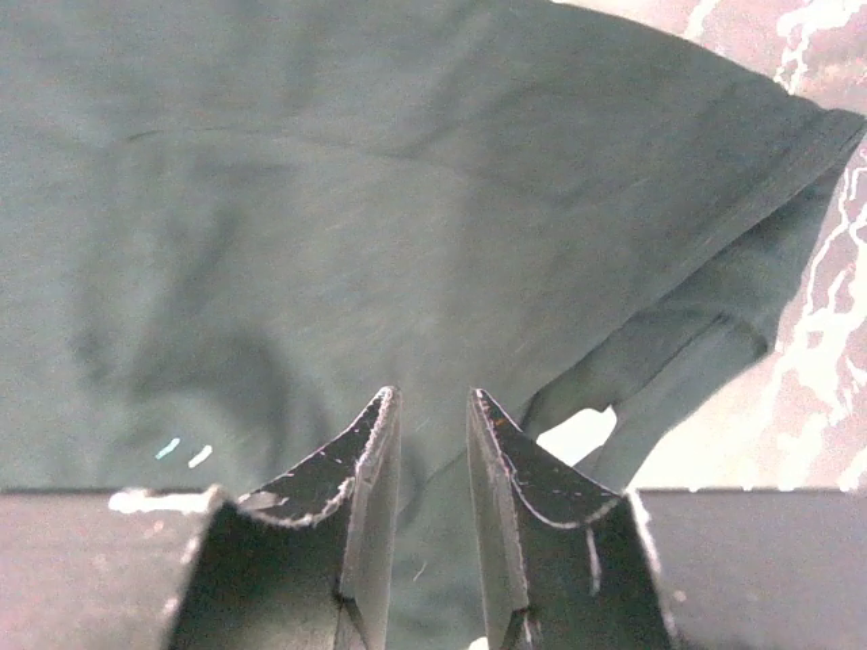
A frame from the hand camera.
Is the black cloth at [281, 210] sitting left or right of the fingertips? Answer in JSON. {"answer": "left"}
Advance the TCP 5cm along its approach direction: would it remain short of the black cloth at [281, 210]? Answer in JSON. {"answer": true}
